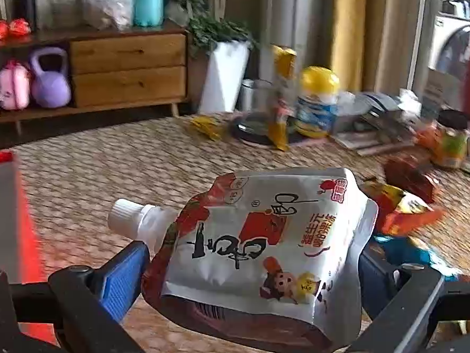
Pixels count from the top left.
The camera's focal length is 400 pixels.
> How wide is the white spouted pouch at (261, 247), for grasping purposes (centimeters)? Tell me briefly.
It's about 6.6 centimetres across.
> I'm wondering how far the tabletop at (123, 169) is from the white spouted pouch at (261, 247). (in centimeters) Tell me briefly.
~43.3 centimetres
